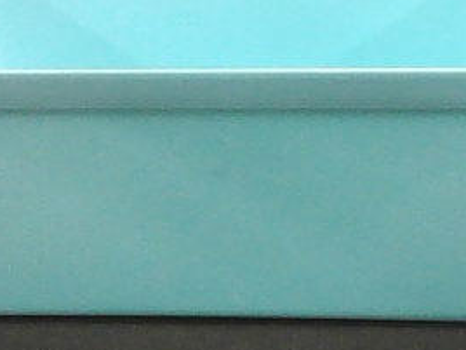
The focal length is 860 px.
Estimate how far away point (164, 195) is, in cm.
30.1
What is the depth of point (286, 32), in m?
0.506
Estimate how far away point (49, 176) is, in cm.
29.9
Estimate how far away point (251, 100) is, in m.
0.281
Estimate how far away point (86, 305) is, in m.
0.321
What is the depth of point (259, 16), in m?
0.505
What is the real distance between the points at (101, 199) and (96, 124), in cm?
2.9
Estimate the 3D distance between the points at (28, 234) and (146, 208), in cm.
4.5
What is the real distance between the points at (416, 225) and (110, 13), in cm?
27.9
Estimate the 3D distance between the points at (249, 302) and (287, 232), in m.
0.033
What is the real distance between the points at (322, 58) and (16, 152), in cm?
25.3
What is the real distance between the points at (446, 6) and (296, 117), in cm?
24.4
